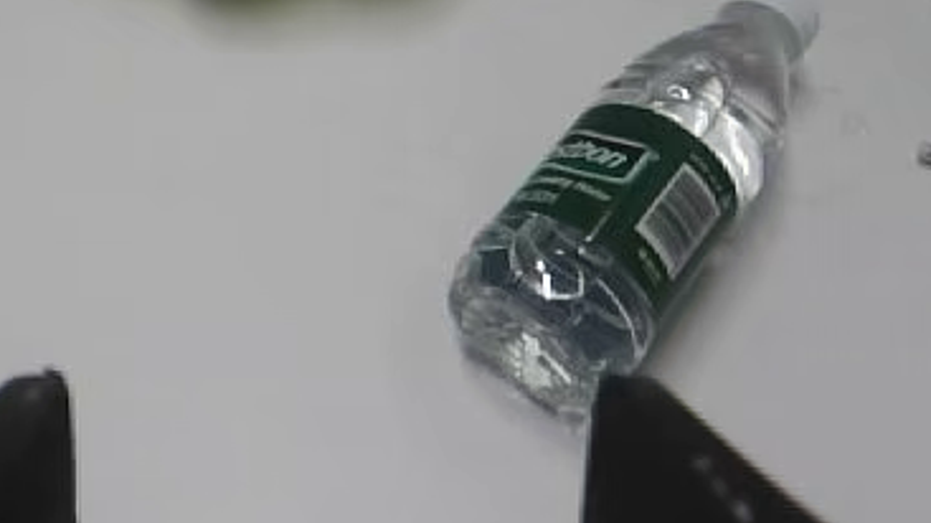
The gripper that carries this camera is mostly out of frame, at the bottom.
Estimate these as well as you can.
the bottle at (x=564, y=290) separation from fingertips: 0.221 m
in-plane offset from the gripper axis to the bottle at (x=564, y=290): right by 0.067 m / down by 0.083 m
